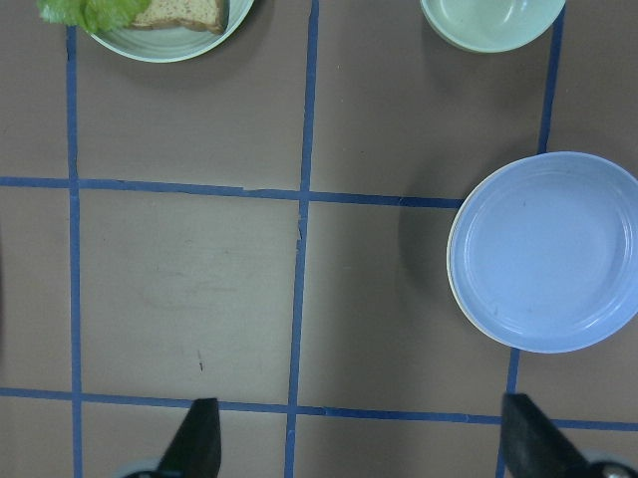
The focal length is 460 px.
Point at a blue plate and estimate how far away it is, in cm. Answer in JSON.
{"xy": [543, 251], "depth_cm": 48.5}
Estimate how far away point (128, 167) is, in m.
0.480
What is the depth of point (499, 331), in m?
0.482
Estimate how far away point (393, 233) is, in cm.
48.9
